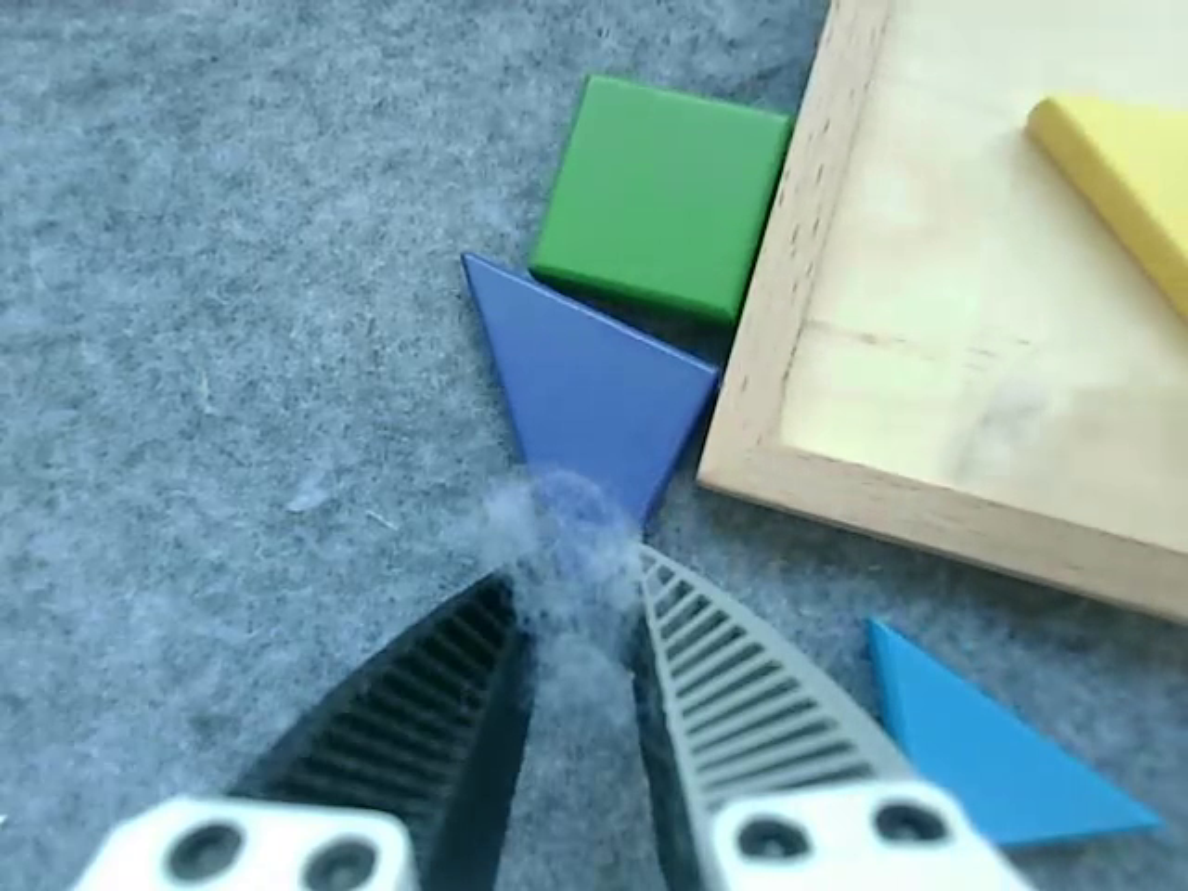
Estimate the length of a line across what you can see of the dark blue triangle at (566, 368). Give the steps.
Physical size ~ 2.5 cm
Edges: (523, 456), (594, 311)
Size in pixels = sqrt((594 - 523)**2 + (456 - 311)**2) = 161 px
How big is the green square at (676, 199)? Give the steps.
Physical size ~ 3.4 cm
Edges: (560, 166), (764, 224)
Size in pixels = sqrt((764 - 560)**2 + (224 - 166)**2) = 212 px
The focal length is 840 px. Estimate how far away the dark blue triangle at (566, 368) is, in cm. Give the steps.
Distance = focal length * physical size / size in pixels = 840 * 2.5 / 161 = 13.0 cm
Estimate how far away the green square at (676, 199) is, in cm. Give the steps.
Distance = focal length * physical size / size in pixels = 840 * 3.4 / 212 = 13.5 cm
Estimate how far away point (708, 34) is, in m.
0.15
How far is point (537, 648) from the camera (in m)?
0.12
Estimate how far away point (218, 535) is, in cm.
14.2
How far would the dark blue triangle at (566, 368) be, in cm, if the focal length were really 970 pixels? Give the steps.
Distance = focal length * physical size / size in pixels = 970 * 2.5 / 161 = 15.1 cm
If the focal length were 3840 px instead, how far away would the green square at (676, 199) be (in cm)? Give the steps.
Distance = focal length * physical size / size in pixels = 3840 * 3.4 / 212 = 61.6 cm
